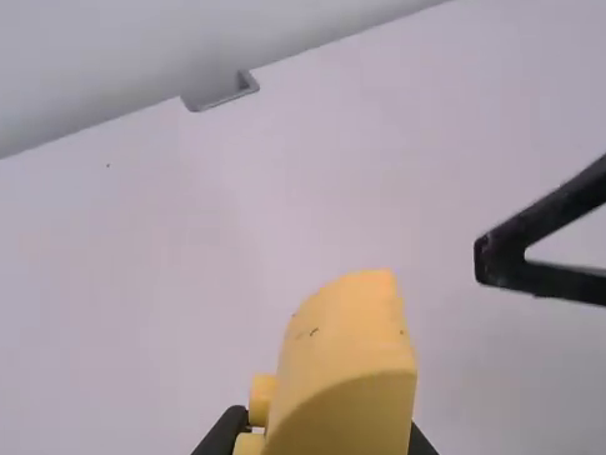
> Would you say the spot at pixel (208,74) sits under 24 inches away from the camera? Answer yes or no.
Yes
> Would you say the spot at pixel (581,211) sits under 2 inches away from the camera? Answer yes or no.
No
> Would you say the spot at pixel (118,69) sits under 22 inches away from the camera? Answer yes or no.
Yes
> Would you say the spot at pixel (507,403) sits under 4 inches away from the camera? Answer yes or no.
No
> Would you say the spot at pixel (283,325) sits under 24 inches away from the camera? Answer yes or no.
Yes
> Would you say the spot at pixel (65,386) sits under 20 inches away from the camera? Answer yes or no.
Yes
